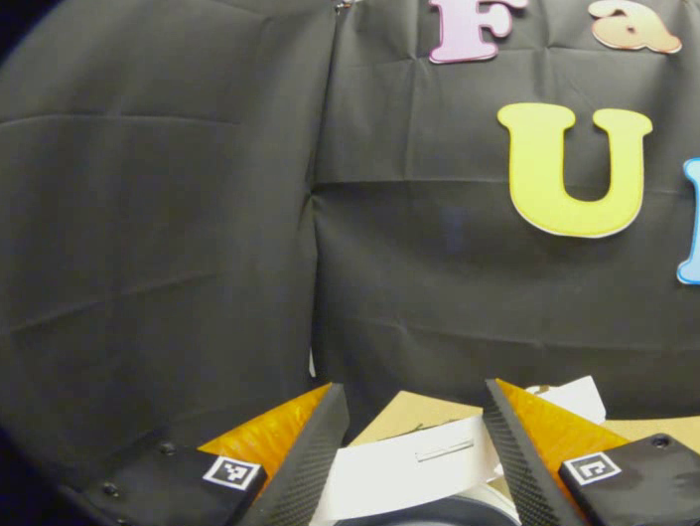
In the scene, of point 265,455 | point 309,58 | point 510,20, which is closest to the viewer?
point 265,455

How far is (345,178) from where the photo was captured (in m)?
0.854

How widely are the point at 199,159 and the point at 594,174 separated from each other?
87.0cm

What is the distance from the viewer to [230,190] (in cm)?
72.5

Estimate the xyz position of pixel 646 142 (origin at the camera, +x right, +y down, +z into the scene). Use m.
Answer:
(0.596, -0.284, 0.388)

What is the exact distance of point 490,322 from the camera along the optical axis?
66.2 cm

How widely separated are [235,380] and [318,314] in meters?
0.347

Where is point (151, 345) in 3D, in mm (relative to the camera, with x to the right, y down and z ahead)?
(-464, 212, 600)

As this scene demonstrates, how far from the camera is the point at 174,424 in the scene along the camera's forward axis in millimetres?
628

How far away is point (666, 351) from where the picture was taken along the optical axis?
0.403 meters

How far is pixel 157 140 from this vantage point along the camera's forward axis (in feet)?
1.802

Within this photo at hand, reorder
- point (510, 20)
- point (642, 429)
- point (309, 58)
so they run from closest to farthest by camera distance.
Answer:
point (642, 429) → point (510, 20) → point (309, 58)

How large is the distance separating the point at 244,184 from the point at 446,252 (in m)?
0.531

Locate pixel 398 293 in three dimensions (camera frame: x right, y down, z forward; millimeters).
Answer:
(121, 89, 788)

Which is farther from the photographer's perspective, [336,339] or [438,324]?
[336,339]

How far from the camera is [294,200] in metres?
0.880

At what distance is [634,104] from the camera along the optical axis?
384mm

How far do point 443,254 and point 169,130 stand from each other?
71.2 centimetres

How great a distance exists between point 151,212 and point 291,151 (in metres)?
0.438

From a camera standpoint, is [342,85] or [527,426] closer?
[527,426]

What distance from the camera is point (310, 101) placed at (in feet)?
2.796

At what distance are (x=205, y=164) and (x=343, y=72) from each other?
1.872 ft

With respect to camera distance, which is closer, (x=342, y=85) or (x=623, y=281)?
(x=623, y=281)
